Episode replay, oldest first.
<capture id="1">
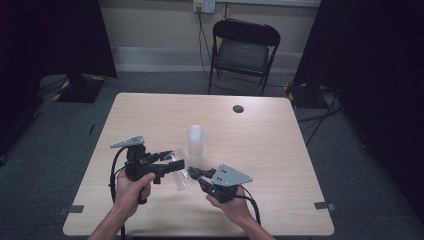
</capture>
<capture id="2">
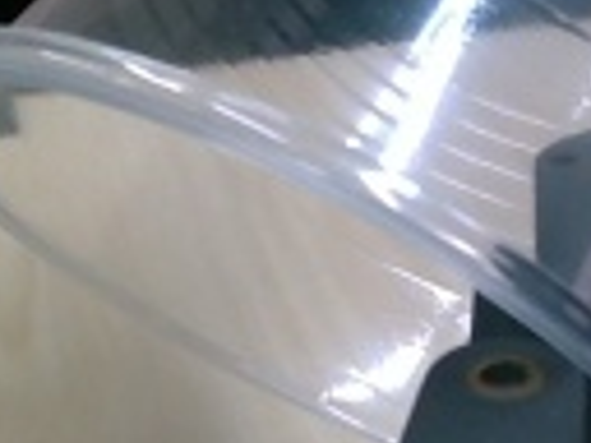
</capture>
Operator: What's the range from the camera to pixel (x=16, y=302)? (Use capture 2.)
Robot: 34.7 centimeters.
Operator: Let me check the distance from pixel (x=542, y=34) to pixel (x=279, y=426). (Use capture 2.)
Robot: 21.6 centimeters.
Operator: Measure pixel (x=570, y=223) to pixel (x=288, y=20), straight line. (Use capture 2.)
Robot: 2.8 centimeters.
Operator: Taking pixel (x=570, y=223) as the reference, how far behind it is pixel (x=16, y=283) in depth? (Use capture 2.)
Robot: 27.4 centimeters.
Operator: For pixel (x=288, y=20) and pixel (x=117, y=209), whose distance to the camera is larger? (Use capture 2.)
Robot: Pixel (x=117, y=209).
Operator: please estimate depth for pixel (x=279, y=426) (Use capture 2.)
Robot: 28.9 centimeters.
